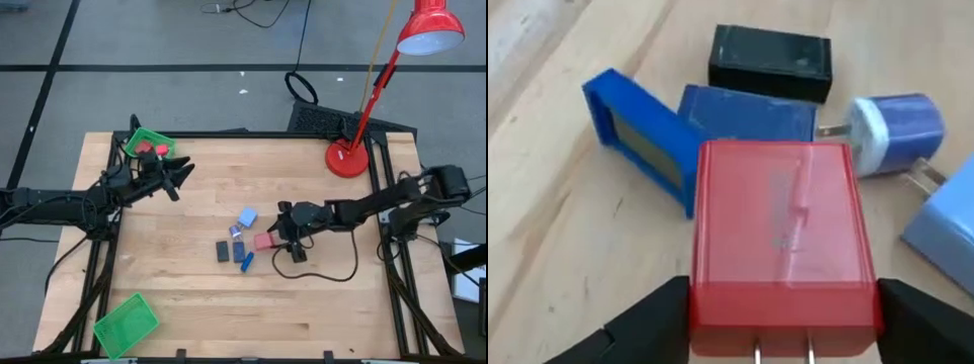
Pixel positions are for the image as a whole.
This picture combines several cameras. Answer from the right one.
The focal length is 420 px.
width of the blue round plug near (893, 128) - 40 millimetres.
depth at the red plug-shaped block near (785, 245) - 102 millimetres.
